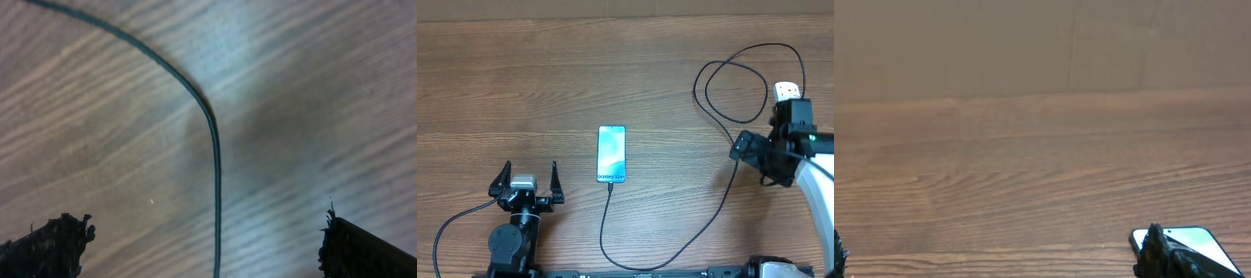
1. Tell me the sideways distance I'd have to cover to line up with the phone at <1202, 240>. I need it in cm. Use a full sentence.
The arm's lateral step to align the jaws with the phone at <1202, 240> is 19 cm right.
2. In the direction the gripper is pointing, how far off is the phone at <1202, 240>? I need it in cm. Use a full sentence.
Along the gripper's pointing direction, the phone at <1202, 240> lies ahead of the fingertips by 14 cm.
